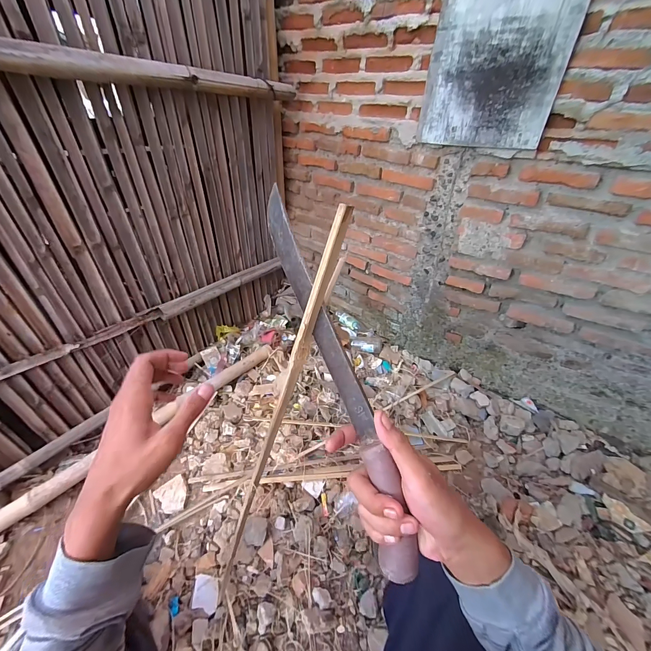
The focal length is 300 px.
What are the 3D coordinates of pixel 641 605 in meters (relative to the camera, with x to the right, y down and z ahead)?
(0.897, 0.796, 0.858)

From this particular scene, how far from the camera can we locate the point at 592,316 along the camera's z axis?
1.091 meters

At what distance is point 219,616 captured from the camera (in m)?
0.799

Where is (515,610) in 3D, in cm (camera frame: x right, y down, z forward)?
(16.7, 25.0, 26.5)

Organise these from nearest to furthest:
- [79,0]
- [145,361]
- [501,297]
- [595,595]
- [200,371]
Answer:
[145,361] → [79,0] → [595,595] → [501,297] → [200,371]

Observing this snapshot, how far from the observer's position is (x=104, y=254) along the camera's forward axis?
100.8 cm

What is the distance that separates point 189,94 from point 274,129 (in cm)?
41.2

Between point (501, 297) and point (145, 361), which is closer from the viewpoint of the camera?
point (145, 361)

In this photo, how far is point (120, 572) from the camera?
0.273m

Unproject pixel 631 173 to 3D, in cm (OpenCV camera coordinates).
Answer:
(87.0, -43.3, 85.9)

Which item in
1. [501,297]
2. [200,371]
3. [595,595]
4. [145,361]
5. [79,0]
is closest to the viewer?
[145,361]

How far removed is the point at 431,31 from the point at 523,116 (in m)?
0.396

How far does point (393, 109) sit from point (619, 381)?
133.1 centimetres

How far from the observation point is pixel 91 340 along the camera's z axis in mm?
1073

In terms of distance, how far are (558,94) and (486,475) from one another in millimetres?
1245

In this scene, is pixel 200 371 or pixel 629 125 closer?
pixel 629 125

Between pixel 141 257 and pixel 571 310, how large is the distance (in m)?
1.599

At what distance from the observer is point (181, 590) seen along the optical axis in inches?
33.22

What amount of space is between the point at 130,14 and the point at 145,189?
454mm

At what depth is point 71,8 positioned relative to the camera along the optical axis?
0.769 m

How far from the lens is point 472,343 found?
1.374 metres

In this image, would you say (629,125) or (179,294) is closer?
(629,125)

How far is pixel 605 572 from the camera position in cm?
91.3
